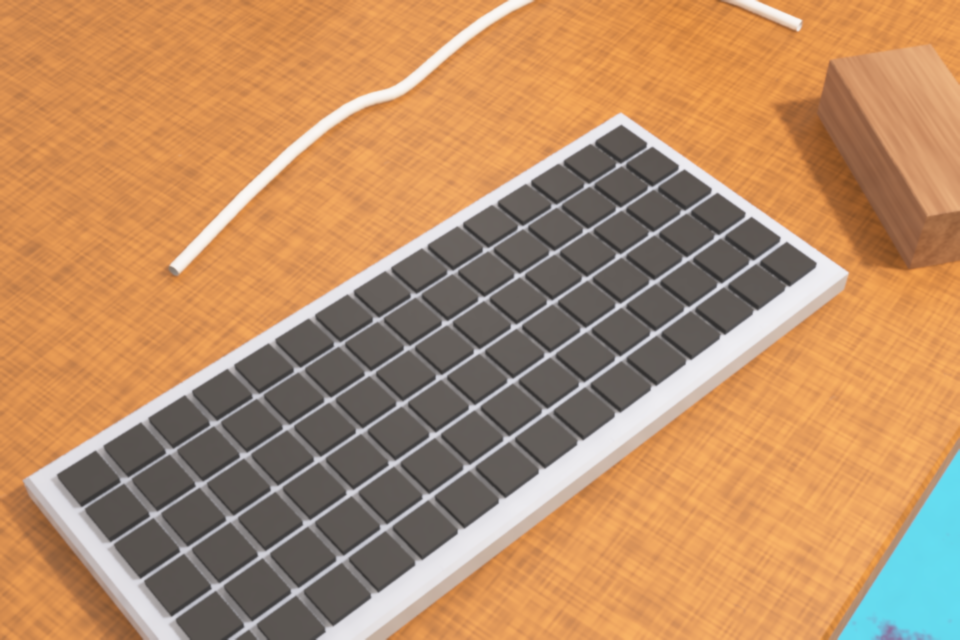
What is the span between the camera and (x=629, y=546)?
501 millimetres

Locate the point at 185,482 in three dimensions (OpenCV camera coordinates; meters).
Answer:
(-0.104, 0.057, 0.499)

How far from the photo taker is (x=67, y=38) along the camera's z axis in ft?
2.26

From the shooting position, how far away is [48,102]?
0.66 meters

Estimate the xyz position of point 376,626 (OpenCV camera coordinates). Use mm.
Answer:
(-34, 101, 466)

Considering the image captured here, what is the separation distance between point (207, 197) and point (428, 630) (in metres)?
0.23

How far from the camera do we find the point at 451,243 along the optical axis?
0.57 m

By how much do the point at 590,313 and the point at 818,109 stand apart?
6.95 inches

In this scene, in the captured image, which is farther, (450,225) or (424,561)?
(450,225)

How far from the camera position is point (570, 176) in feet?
1.97

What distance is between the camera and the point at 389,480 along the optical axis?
499mm

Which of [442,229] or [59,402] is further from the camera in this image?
[442,229]

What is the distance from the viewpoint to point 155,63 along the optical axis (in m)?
0.68

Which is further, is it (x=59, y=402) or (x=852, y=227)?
(x=852, y=227)

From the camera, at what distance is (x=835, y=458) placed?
0.53 m

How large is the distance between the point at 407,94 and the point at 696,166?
0.14 metres

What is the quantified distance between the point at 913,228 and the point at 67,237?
353 mm
